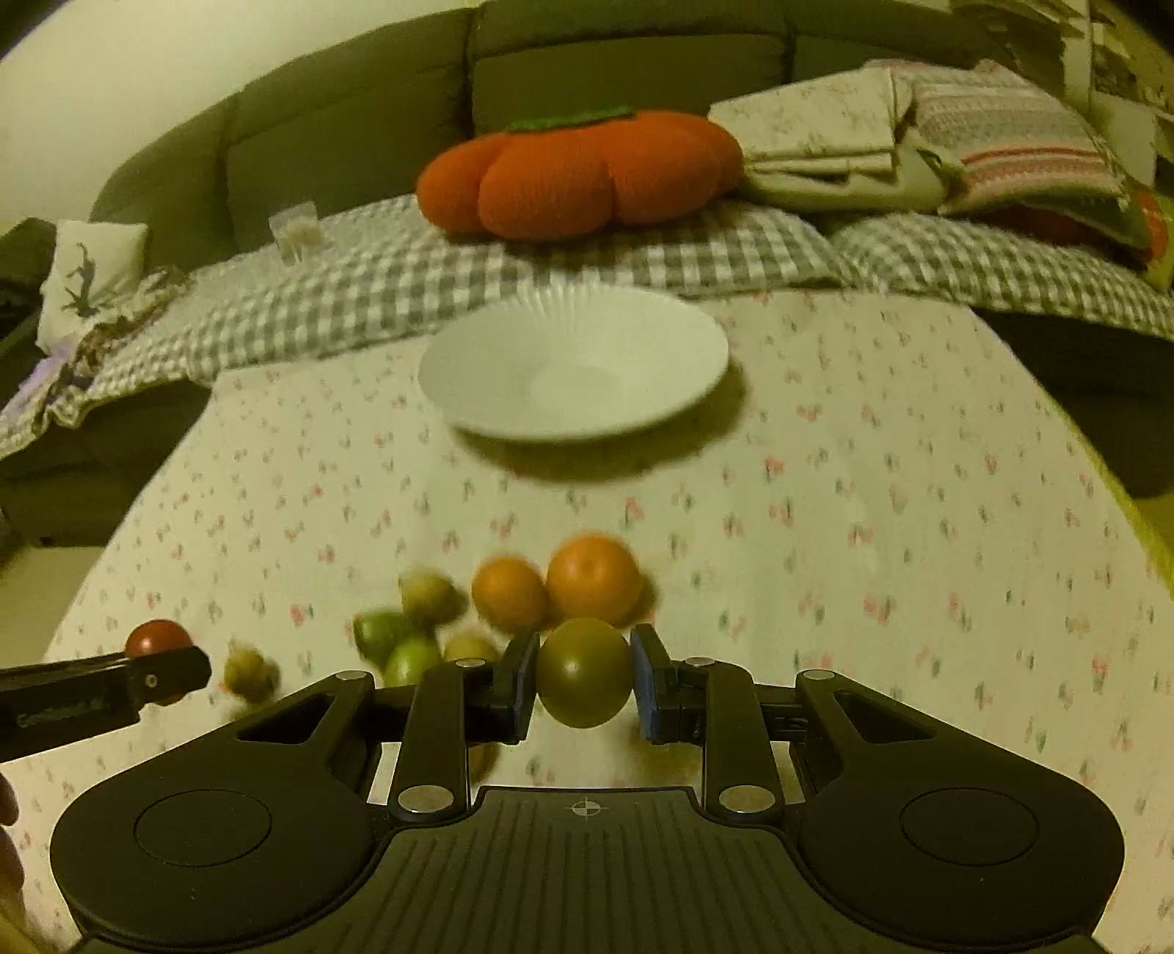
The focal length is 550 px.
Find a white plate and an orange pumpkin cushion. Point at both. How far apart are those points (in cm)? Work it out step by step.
White plate: pixel (556, 362), depth ≈ 40.7 cm
Orange pumpkin cushion: pixel (650, 166), depth ≈ 42.6 cm
Gap across the image ≈ 21.4 cm
Depth gap = 42.6 - 40.7 = 1.9 cm
Straight-line distance = √(gap across the image² + depth gap²) = √(21.4² + 1.9²) = 21.5 cm
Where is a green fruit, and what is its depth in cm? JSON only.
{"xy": [381, 630], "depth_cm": 22.9}
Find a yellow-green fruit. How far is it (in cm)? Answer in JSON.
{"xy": [585, 660], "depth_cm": 12.4}
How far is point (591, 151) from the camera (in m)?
0.429
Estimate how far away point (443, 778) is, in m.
0.061
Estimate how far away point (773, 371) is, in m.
0.378
